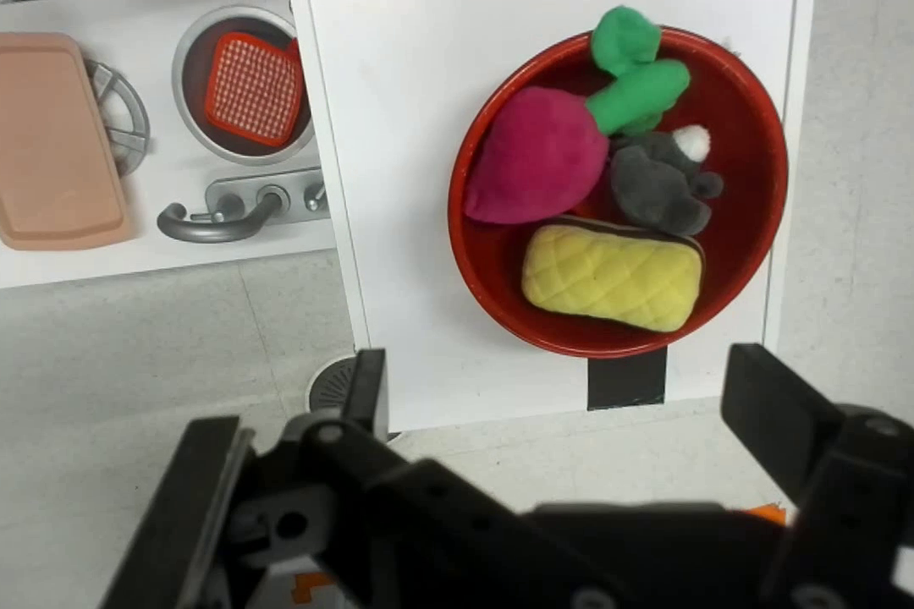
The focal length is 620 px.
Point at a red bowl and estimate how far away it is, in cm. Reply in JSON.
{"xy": [753, 182], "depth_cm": 29.7}
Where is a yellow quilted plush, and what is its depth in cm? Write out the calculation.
Location: (612, 275)
Opposite edges: (524, 260), (699, 293)
Apparent span = sqrt((699 - 524)^2 + (293 - 260)^2) = 178 px
Actual span: about 8.3 cm
Distance = focal length * actual span / apparent span = 620 * 8.3 / 178 = 28.9 cm
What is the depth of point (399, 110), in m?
0.323
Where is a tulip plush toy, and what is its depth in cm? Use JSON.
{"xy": [539, 157], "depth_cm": 27.6}
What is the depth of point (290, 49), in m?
0.646
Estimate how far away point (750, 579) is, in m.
0.081
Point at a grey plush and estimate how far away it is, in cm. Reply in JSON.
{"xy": [658, 185], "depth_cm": 28.9}
